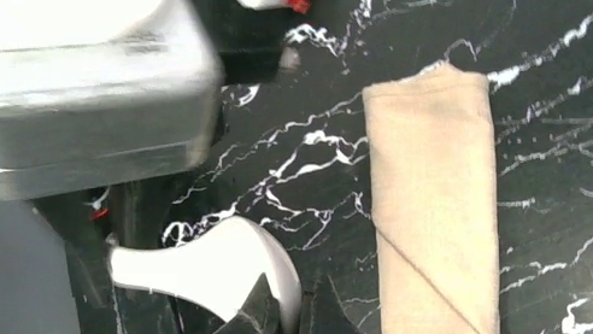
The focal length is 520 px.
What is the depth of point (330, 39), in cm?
47.2
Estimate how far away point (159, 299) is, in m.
0.51
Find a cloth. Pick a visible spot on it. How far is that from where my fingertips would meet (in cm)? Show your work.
Where the fingertips would meet: at (294, 283), depth ~ 14.9 cm
Cloth: at (426, 112), depth ~ 39.3 cm
Ahead = object depth - fingertip depth = 39.3 - 14.9 = 24.4 cm
Right of the fingertips ~ 8.6 cm
Down from the fingertips ~ -9.9 cm
Straight-line distance = sqrt(ahead**2 + right**2 + down**2) = sqrt(24.4**2 + 8.6**2 + (-9.9)**2) = 27.7 cm
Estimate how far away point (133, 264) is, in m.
0.19
